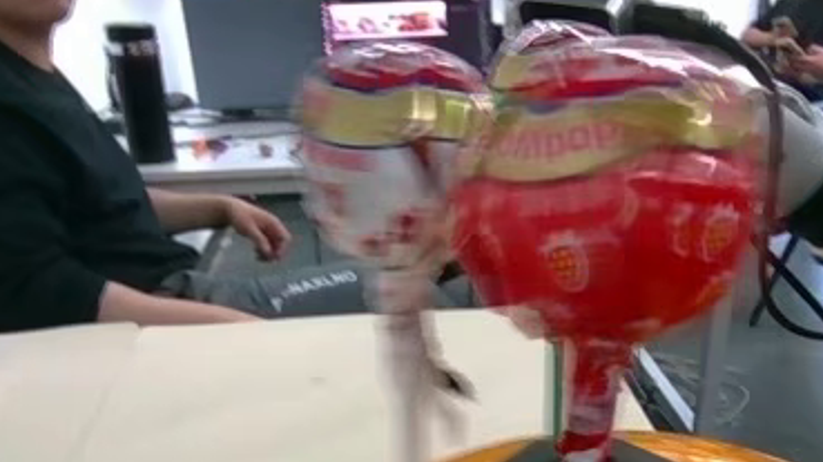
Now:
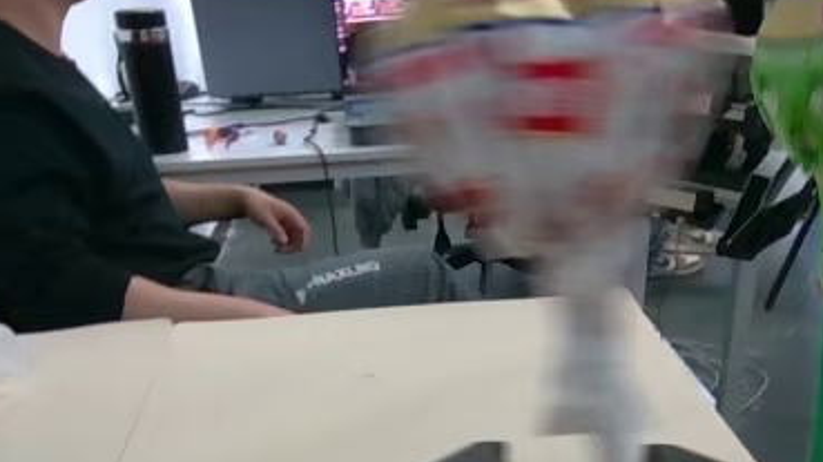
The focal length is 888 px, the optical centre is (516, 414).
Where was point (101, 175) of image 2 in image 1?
[81, 184]
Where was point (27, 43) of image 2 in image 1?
[12, 57]
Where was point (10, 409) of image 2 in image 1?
out of view
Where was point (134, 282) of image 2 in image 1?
[109, 287]
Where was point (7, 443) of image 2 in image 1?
out of view
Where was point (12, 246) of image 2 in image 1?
out of view
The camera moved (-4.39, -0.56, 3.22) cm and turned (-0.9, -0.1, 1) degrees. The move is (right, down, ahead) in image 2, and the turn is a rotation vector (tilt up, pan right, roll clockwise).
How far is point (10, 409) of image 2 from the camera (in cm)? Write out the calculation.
Same point in image 1: out of view, so can't triangulate
Estimated depth ≈ 62.8 cm
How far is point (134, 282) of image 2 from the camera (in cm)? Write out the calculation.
Same point in image 1: (109, 287)
Lens distortion: small
With the camera's turn undone = (109, 287) rotated by (0.9, 0.1, -1) degrees = (108, 280)
Disparity in x = 108 − 134 = -26 px
Pixels from centre = 108 − 516 = -408 px
Depth = (focal length × move right − pixels from centre × move ahead) / disparity = (888 × (-4.39) − (-408) × 3.22) / (-26) = (-3898.32 − (-1313.76)) / (-26) = -2584.56 / (-26) = 99.4 cm
